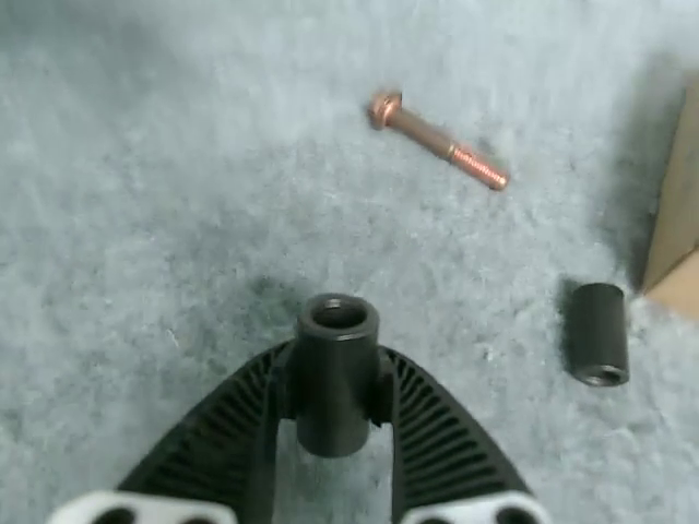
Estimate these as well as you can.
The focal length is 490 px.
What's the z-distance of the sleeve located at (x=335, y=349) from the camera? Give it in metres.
0.105
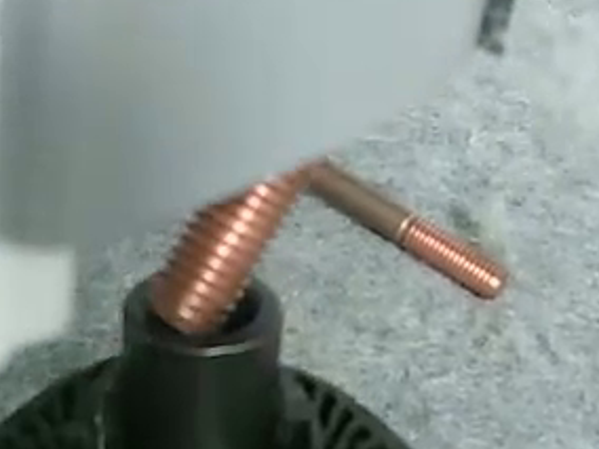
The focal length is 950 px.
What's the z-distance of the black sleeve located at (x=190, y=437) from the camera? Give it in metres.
0.109
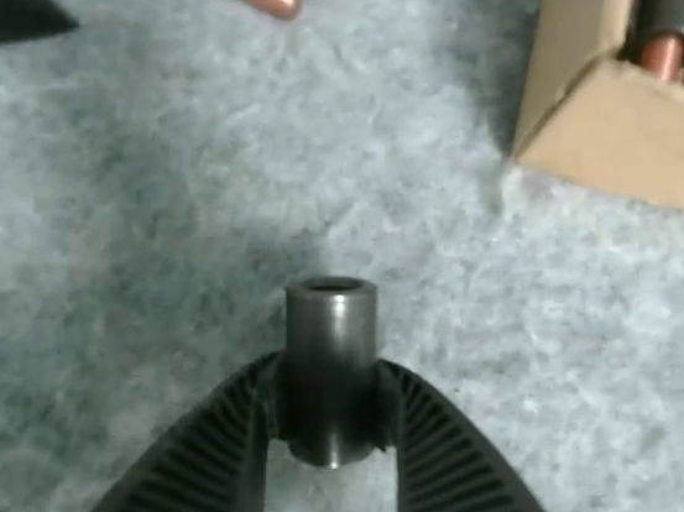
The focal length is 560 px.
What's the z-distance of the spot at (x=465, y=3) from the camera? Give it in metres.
0.165
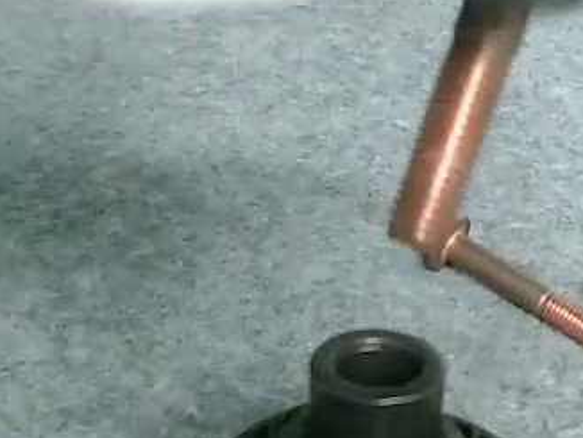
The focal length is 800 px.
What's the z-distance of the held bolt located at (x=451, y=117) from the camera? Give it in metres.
0.105
